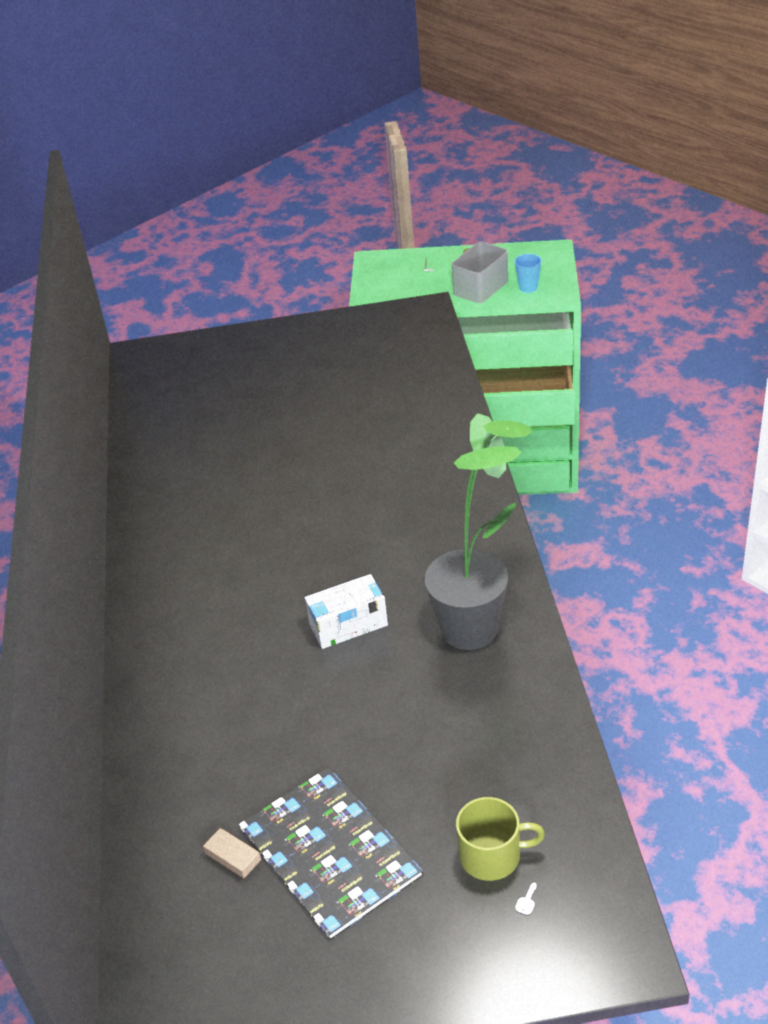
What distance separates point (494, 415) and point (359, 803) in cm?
139.0

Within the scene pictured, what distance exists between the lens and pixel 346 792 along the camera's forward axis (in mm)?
2084

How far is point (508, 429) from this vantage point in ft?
6.82

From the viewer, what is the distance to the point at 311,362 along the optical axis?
117.31 inches

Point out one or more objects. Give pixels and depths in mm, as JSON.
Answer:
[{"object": "box", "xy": [346, 611], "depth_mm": 2297}]

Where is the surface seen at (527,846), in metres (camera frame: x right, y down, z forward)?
(0.211, 0.492, 1.972)

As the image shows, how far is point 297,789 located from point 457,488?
76.2 cm

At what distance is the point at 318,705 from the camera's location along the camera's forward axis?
2.23m

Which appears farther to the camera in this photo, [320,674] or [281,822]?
[320,674]

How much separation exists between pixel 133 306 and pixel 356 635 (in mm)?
2474

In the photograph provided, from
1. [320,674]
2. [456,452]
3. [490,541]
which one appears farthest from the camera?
[456,452]

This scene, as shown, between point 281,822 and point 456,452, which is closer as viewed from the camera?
point 281,822

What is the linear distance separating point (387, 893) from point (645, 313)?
2.69 meters

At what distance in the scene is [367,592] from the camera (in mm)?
2324

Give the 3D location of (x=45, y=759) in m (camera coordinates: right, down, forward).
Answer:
(-0.451, 0.329, 1.783)

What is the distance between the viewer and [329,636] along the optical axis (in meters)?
2.32

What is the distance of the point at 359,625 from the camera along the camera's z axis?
2.33 meters

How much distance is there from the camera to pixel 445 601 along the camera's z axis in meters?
2.21
